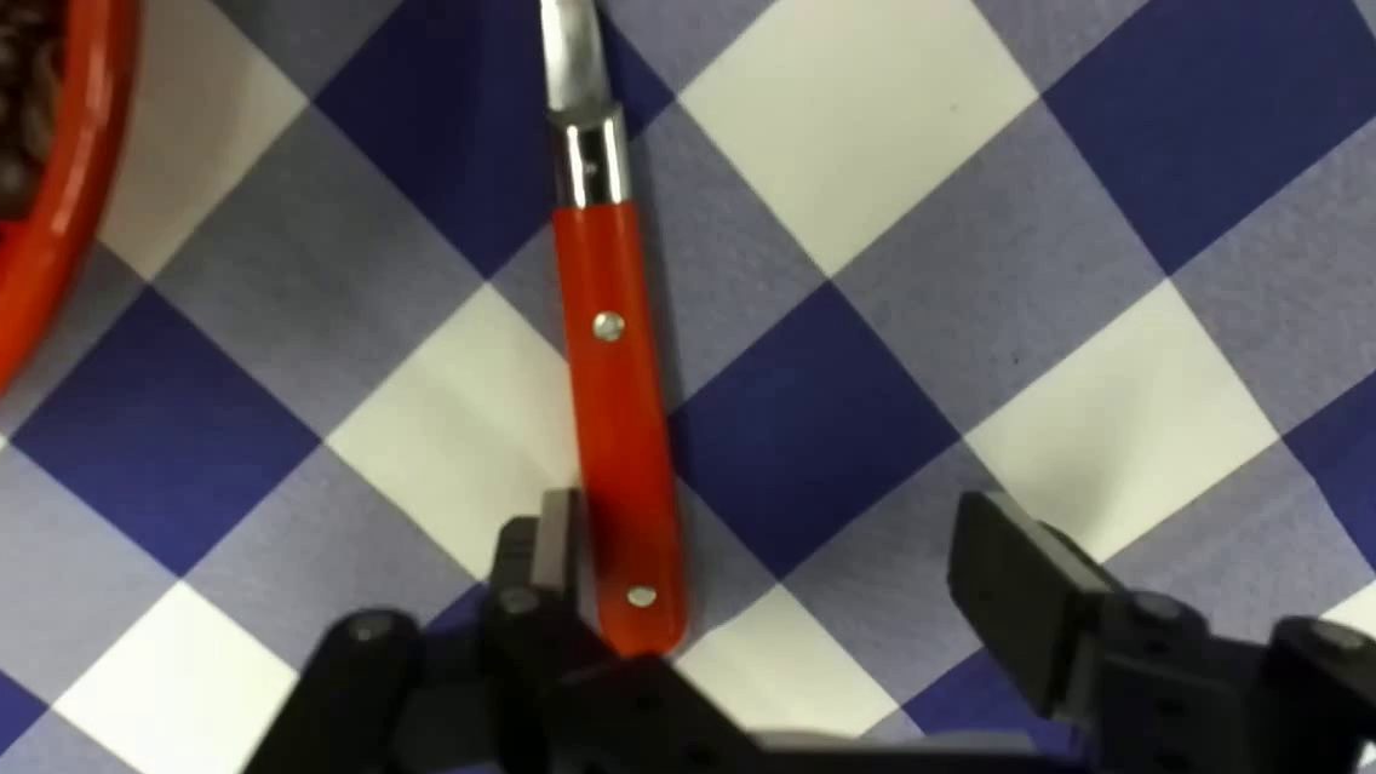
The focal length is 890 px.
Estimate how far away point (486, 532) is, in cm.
16.9
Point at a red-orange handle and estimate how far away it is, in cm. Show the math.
Pixel: (614, 371)
Endpoints: (576, 434), (665, 424)
Apparent span = sqrt((665 - 576)^2 + (434 - 424)^2) = 90 px
Real span: about 1.6 cm
Depth = focal length * real span / apparent span = 890 * 1.6 / 90 = 15.8 cm
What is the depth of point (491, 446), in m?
0.16
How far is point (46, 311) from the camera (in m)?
0.10
